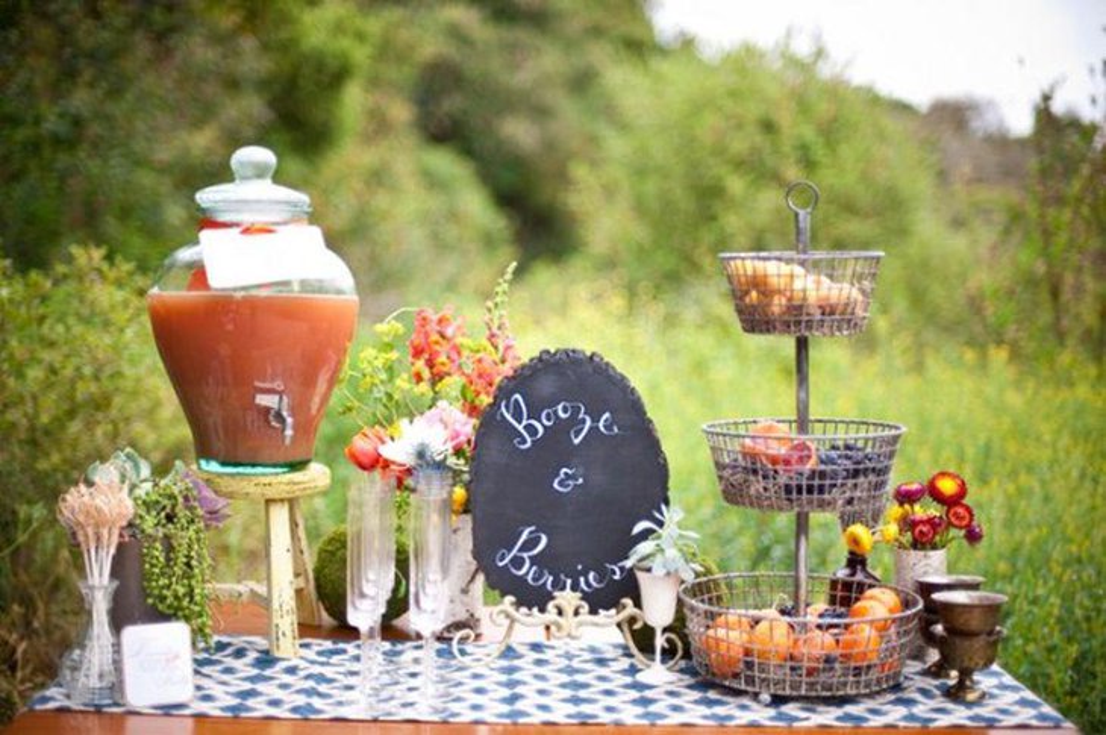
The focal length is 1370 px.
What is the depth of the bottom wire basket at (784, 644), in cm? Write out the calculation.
Endpoints: (686, 634), (917, 634)
True span ≈ 34.2 cm
Span in the image = 917 - 686 = 231 px
Depth = focal length × true span / span in the image = 1370 × 34.2 / 231 = 202.8 cm
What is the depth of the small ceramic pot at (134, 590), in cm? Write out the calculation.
Endpoints: (122, 539), (143, 624)
True span ≈ 13.5 cm
Span in the image = √((143 - 122)² + (624 - 539)²) = 88 px
Depth = focal length × true span / span in the image = 1370 × 13.5 / 88 = 210.2 cm
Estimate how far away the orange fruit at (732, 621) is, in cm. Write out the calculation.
Endpoints: (714, 618), (752, 624)
True span ≈ 5.8 cm
Span in the image = √((752 - 714)² + (624 - 618)²) = 38 px
Depth = focal length × true span / span in the image = 1370 × 5.8 / 38 = 209.1 cm
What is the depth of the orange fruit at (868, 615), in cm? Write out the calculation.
Endpoints: (852, 606), (892, 624)
True span ≈ 6.5 cm
Span in the image = √((892 - 852)² + (624 - 606)²) = 44 px
Depth = focal length × true span / span in the image = 1370 × 6.5 / 44 = 202.4 cm
